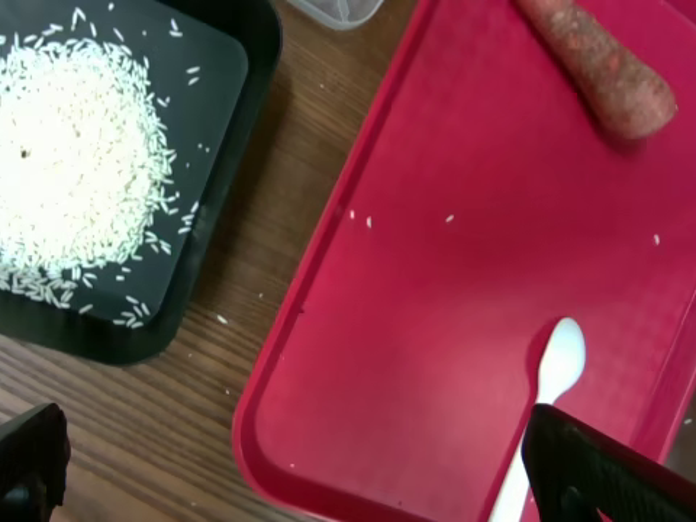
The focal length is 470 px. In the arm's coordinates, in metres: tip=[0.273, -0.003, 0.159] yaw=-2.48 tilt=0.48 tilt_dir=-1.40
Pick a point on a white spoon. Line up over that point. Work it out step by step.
White spoon: at (564, 353)
Going straight down, the gripper lands at: (224, 309)
Error right in the picture ≈ 0.225 m
Error up in the picture ≈ -0.033 m
Picture right, in the arm's axes = (cos(yaw), sin(yaw)) = (cos(-2.48), sin(-2.48)) = (-0.789, -0.614)
Picture up, in the arm's axes = (-sin(yaw), cos(yaw)) = (0.614, -0.789)
Move = error right × picture right + error up × picture up = 0.225 × (-0.789, -0.614) + (-0.033) × (0.614, -0.789) = (-0.198, -0.112) m
Target = tip + move = (0.273, -0.003) + (-0.198, -0.112) = (0.075, -0.115) m
Distance to move = √((-0.198)² + (-0.112)²) = 0.227 m
Already lined up (within 0.02 m)? 0.227 ≥ 0.02, so no
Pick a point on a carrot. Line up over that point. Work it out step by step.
Carrot: at (628, 94)
Going straight down, the gripper lands at: (224, 309)
Error right in the picture ≈ 0.238 m
Error up in the picture ≈ 0.130 m
Picture right, in the arm's axes = (cos(yaw), sin(yaw)) = (cos(-2.48), sin(-2.48)) = (-0.789, -0.614)
Picture up, in the arm's axes = (-sin(yaw), cos(yaw)) = (0.614, -0.789)
Move = error right × picture right + error up × picture up = 0.238 × (-0.789, -0.614) + 0.130 × (0.614, -0.789) = (-0.108, -0.249) m
Target = tip + move = (0.273, -0.003) + (-0.108, -0.249) = (0.165, -0.252) m
Distance to move = √((-0.108)² + (-0.249)²) = 0.271 m
Already lined up (within 0.02 m)? 0.271 ≥ 0.02, so no
